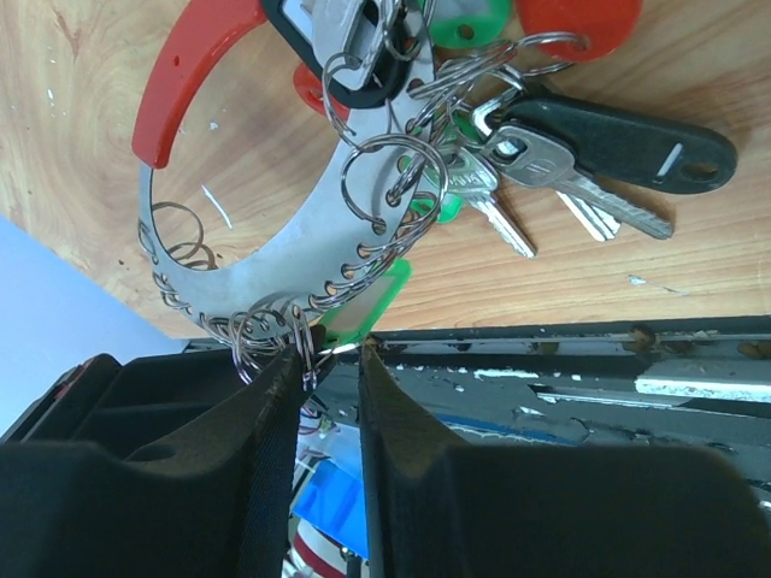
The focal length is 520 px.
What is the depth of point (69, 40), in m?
0.215
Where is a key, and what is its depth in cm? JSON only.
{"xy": [541, 165], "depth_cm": 12.6}
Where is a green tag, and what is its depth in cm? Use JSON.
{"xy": [349, 322], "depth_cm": 16.1}
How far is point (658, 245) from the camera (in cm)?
13.7
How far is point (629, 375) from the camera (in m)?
0.201
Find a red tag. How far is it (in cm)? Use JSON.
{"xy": [612, 24], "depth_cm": 9.6}
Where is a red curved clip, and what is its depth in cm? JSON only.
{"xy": [215, 23], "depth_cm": 13.8}
